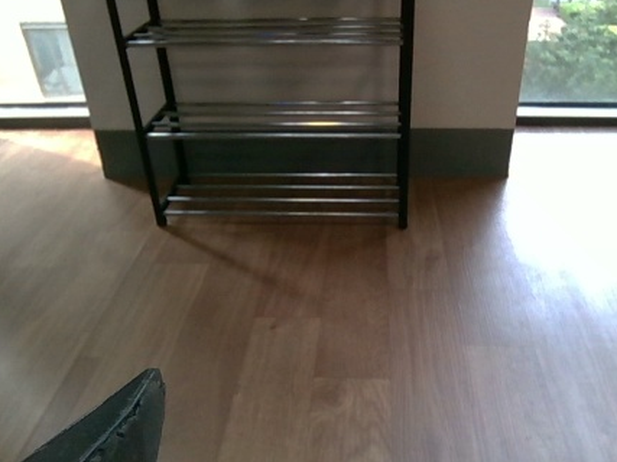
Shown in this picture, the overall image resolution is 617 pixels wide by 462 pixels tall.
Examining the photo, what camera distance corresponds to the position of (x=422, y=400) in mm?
743

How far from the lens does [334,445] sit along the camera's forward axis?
69.7 cm

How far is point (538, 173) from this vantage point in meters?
1.274

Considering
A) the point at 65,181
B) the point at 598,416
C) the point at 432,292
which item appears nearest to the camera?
the point at 598,416

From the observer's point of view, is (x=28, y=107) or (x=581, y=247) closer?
(x=581, y=247)

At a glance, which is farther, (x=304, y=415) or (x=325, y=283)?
(x=325, y=283)

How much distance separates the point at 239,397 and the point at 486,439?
0.327m

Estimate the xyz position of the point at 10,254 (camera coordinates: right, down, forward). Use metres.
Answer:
(-0.544, 0.045, 1.098)

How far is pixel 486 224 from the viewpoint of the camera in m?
1.108

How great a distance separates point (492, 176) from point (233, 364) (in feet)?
2.408

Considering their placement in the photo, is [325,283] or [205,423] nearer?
[205,423]

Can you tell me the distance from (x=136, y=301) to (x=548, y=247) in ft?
2.397

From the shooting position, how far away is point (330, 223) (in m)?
1.147

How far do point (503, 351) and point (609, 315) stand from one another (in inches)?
7.76

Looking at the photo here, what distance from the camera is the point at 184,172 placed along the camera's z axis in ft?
4.241

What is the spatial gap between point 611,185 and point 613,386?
0.616 metres

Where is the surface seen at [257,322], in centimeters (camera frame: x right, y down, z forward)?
(-7.8, 14.4, 90.5)

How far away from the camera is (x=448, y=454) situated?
0.668 meters

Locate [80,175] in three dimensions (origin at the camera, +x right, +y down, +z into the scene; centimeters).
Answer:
(-52.3, -12.7, 138.0)

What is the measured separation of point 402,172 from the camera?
3.581 ft

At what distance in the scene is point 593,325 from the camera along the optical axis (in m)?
0.838

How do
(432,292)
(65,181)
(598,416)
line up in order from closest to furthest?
(598,416) < (432,292) < (65,181)

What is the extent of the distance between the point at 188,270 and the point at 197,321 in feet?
0.477
